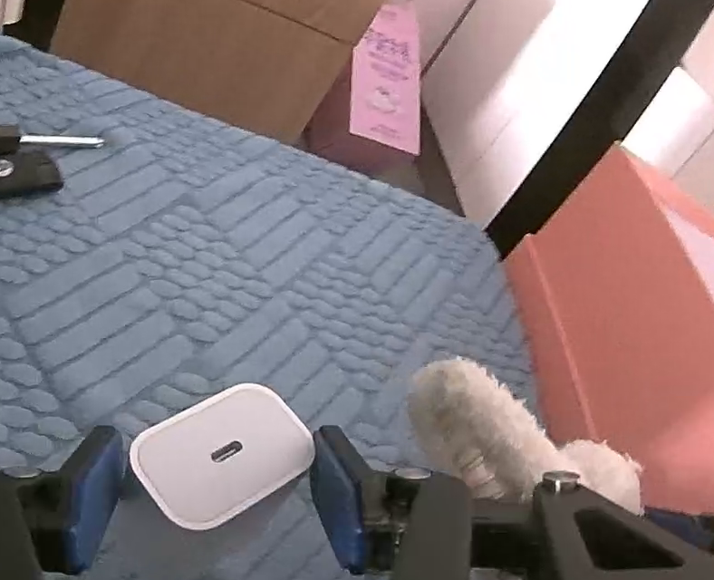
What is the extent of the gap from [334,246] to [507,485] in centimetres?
19.5

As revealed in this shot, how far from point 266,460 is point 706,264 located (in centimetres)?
43.2

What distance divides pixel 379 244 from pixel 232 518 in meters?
0.26

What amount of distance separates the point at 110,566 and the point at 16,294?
0.368ft

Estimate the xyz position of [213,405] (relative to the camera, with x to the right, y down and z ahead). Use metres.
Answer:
(-0.032, 0.027, 0.151)

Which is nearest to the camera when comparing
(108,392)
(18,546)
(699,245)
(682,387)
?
(18,546)

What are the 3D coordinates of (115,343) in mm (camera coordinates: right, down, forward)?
(-92, 21, 249)

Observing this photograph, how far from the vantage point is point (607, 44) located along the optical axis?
0.98m

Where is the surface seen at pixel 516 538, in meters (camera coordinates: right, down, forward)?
(0.026, 0.038, 0.100)

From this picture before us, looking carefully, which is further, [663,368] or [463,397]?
[663,368]

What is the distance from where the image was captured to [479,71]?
4.222 feet

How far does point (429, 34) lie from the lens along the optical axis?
1.40m

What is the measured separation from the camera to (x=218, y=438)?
145 mm

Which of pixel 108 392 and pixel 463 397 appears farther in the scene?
pixel 108 392

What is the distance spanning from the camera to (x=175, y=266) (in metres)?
0.29

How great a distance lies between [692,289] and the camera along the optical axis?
0.31 m

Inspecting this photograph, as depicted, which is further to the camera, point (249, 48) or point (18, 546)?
point (249, 48)

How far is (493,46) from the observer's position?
1.26 meters

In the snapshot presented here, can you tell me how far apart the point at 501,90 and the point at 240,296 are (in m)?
1.04

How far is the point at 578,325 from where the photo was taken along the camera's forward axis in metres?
0.38

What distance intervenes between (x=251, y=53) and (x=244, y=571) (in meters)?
0.84

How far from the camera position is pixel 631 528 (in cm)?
8.8

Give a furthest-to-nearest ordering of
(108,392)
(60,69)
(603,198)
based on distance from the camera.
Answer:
(603,198), (60,69), (108,392)
